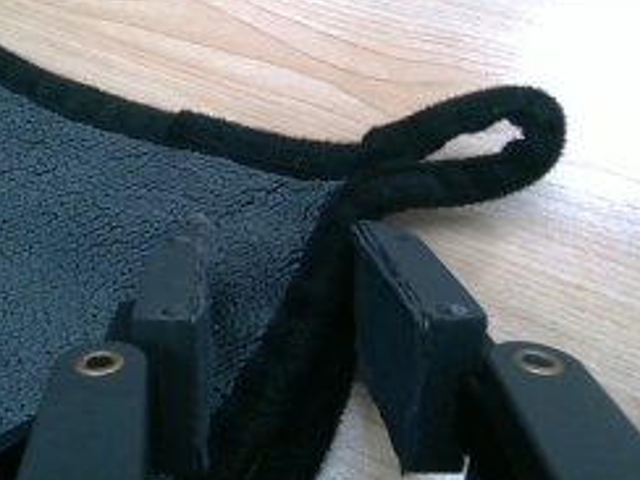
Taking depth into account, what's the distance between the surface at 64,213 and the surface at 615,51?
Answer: 5.7 in
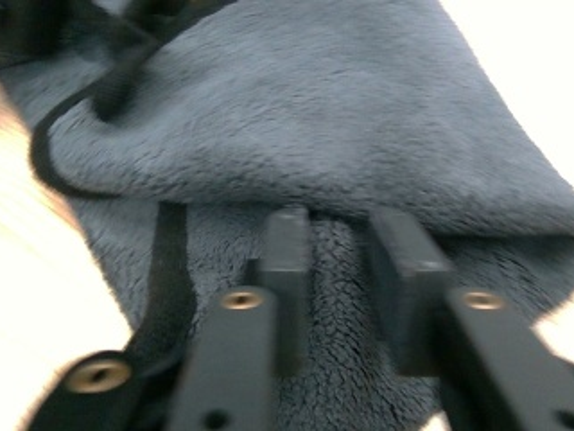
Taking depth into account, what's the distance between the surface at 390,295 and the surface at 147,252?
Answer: 2.4 in
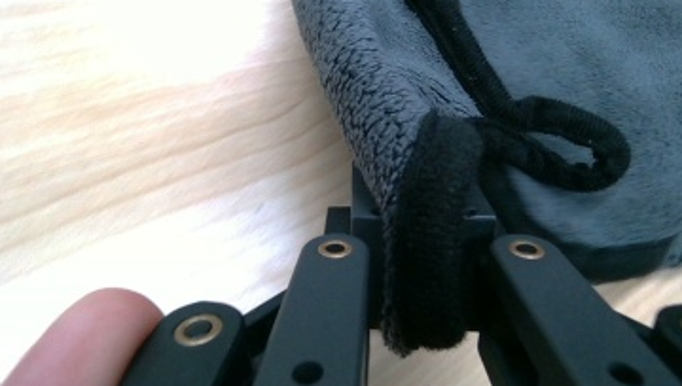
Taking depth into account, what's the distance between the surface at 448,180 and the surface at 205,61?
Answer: 4.3 in
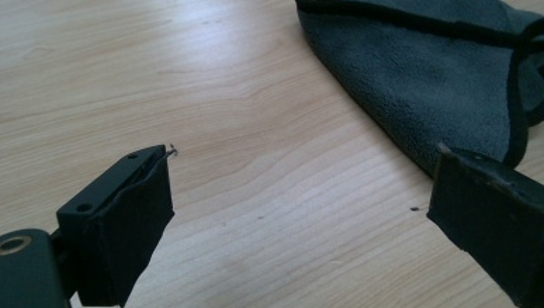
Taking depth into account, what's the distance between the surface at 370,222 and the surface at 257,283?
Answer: 2.7 in
